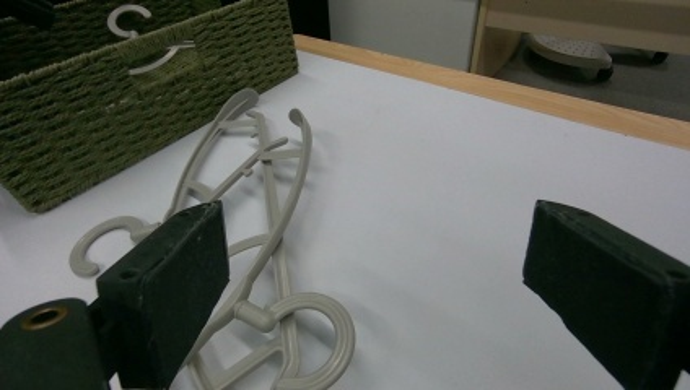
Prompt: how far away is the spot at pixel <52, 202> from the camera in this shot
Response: approximately 35.5 cm

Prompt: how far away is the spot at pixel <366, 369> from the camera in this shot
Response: approximately 22.2 cm

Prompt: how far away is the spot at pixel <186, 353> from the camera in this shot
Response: approximately 7.4 cm

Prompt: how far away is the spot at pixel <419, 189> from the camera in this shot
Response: approximately 33.7 cm

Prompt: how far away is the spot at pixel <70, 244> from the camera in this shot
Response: approximately 32.3 cm

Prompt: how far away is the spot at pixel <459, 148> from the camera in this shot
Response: approximately 37.6 cm

